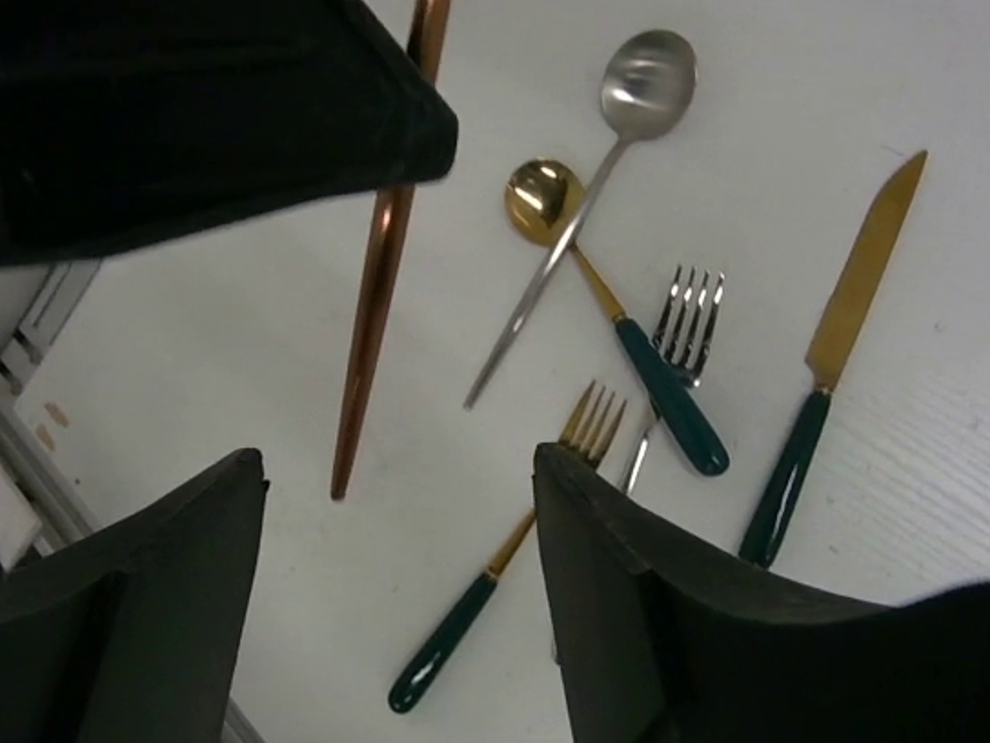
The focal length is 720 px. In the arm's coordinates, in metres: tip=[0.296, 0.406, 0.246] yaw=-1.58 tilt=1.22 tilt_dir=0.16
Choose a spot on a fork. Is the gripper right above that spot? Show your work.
Fork: pixel (588, 434)
Where the gripper would land: (613, 531)
Error right in the image ≈ -0.006 m
Error up in the image ≈ 0.046 m
Image right, in the arm's axes = (cos(yaw), sin(yaw)) = (cos(-1.58), sin(-1.58)) = (-0.009, -1.000)
Image up, in the arm's axes = (-sin(yaw), cos(yaw)) = (1.000, -0.009)
Move = error right × image right + error up × image up = -0.006 × (-0.009, -1.000) + 0.046 × (1.000, -0.009) = (0.046, 0.006) m
Target = tip + move = (0.296, 0.406) + (0.046, 0.006) = (0.342, 0.412) m
Length of the move = √(0.046² + 0.006²) = 0.046 m
Lined up (within 0.02 m)? 0.046 ≥ 0.02, so no
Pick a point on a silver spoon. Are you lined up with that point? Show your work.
Silver spoon: pixel (648, 81)
Where the gripper would land: (613, 531)
Error right in the image ≈ 0.044 m
Error up in the image ≈ 0.210 m
Image right, in the arm's axes = (cos(yaw), sin(yaw)) = (cos(-1.58), sin(-1.58)) = (-0.009, -1.000)
Image up, in the arm's axes = (-sin(yaw), cos(yaw)) = (1.000, -0.009)
Move = error right × image right + error up × image up = 0.044 × (-0.009, -1.000) + 0.210 × (1.000, -0.009) = (0.210, -0.046) m
Target = tip + move = (0.296, 0.406) + (0.210, -0.046) = (0.506, 0.360) m
Length of the move = √(0.210² + (-0.046)²) = 0.215 m
Lined up (within 0.02 m)? 0.215 ≥ 0.02, so no
